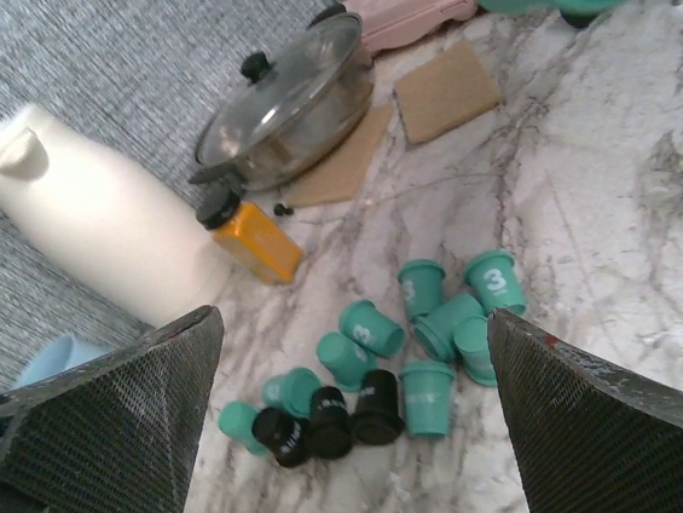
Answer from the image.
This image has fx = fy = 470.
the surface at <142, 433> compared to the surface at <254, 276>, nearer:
the surface at <142, 433>
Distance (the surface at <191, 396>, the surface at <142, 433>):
2.8 cm
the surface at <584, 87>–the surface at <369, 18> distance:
32.9 cm
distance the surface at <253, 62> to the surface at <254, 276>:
25.9 cm
